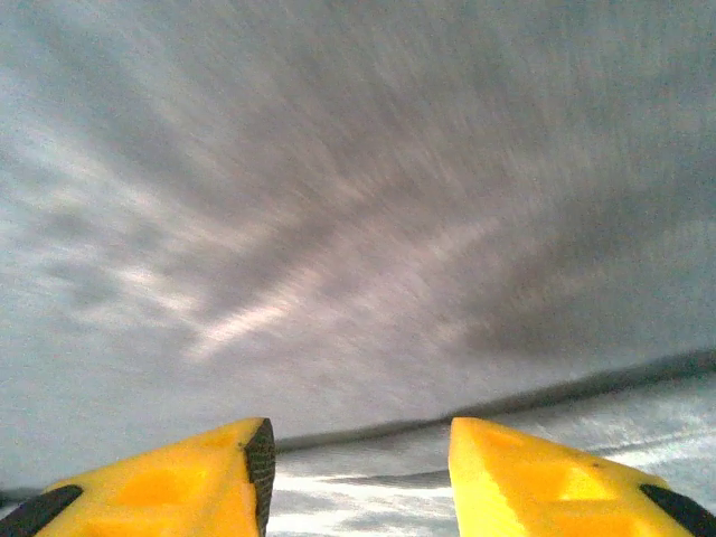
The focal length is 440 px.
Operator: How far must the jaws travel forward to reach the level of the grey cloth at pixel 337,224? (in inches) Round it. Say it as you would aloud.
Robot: one inch
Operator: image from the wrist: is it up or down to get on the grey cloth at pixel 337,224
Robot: up
